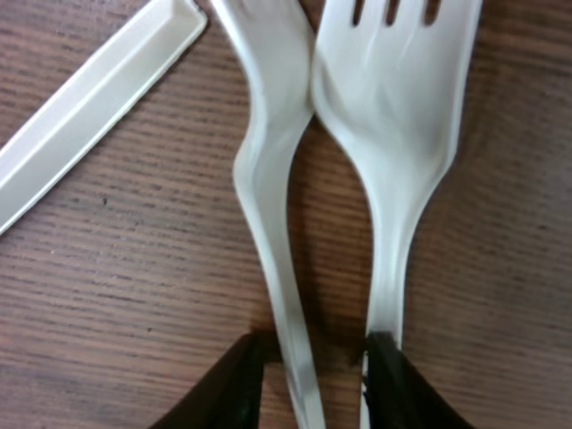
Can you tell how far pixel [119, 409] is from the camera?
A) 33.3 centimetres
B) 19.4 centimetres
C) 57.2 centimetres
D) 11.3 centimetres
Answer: D
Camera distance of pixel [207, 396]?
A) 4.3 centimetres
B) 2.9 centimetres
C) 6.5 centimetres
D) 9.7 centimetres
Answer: C
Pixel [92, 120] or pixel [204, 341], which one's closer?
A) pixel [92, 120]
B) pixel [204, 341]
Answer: A
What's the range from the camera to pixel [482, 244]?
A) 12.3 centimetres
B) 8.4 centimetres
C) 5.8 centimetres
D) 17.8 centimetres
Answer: B
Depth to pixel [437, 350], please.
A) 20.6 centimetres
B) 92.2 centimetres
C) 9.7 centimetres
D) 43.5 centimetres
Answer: C
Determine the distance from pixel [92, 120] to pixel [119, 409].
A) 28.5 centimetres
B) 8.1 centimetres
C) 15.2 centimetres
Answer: B
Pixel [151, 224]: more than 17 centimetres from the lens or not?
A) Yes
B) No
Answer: B
